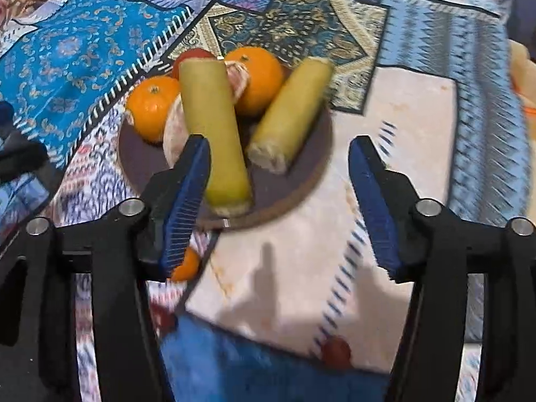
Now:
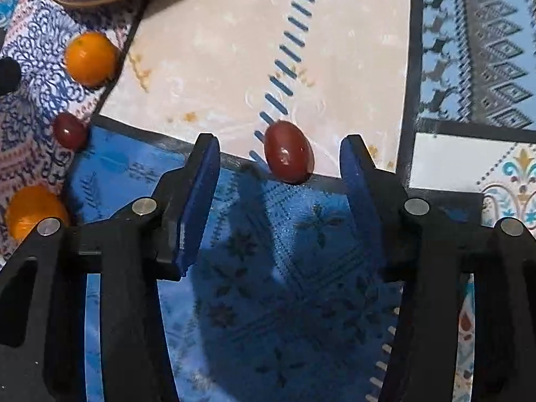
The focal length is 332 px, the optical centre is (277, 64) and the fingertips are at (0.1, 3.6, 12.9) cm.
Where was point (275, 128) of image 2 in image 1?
[331, 343]
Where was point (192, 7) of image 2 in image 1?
[267, 236]
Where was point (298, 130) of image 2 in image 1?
[347, 346]
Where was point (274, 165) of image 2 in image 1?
[327, 364]
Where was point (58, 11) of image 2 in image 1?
[123, 183]
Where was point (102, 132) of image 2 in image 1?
[190, 324]
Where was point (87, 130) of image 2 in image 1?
[174, 317]
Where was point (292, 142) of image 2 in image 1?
[343, 354]
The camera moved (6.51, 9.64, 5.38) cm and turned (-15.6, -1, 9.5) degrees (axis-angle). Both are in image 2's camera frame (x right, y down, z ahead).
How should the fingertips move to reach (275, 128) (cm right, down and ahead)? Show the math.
Same point in image 1: (331, 343)
Lens distortion: too large to triangulate
Depth ~ 14.4 cm
Right of the camera = (x - centre x) * depth / focal length = (275 - 277) * 14.4 / 332 = -0.1 cm
Down from the camera = (y - centre y) * depth / focal length = (128 - 64) * 14.4 / 332 = 2.8 cm
Offset = (right, down, depth) - fingertips = (-0.1, 2.8, 14.4) - (0.1, 3.6, 12.9) = (-0.2, -0.8, 1.5) cm
Between the fingers? no
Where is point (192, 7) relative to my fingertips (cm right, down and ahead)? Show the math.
Same point in image 1: (267, 236)
Lens distortion: too large to triangulate
Depth ~ 19.6 cm
Right of the camera ~ -5.2 cm
Down from the camera ~ -3.5 cm
Offset = (right, down, depth) - fingertips = (-5.2, -3.5, 19.6) - (0.1, 3.6, 12.9) = (-5.3, -7.1, 6.7) cm
Between the fingers? no
